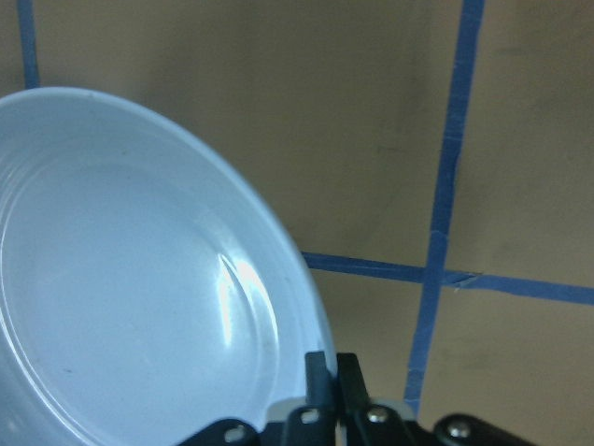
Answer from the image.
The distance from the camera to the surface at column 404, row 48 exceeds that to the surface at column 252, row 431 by 105 mm.
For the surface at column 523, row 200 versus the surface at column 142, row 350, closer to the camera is the surface at column 142, row 350.
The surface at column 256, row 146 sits 242 mm from the camera.
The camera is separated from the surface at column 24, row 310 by 171 mm.
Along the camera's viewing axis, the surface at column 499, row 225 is 227 mm out.
